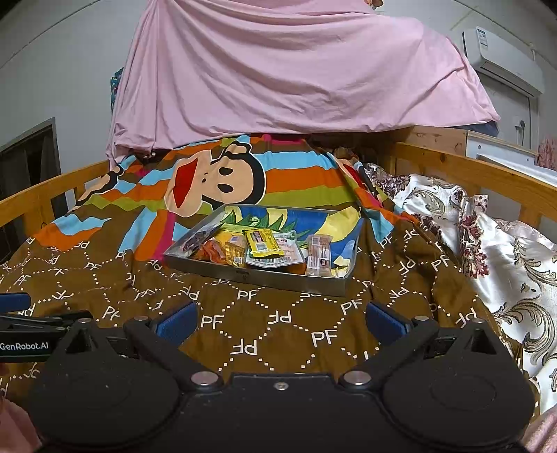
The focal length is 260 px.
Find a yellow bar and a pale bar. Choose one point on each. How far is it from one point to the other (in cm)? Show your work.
Yellow bar: pixel (259, 242), depth ≈ 45.8 cm
Pale bar: pixel (319, 256), depth ≈ 43.2 cm
Difference in the image plane ≈ 10.3 cm
Depth difference = 45.8 - 43.2 = 2.6 cm
Total distance = √(difference in the image plane² + depth difference²) = √(10.3² + 2.6²) = 10.6 cm
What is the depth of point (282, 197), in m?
0.717
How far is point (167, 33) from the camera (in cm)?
83.9
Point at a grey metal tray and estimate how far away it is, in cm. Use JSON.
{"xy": [258, 277], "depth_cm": 41.4}
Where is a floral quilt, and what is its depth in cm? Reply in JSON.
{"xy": [505, 251], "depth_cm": 28.1}
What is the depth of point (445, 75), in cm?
65.7
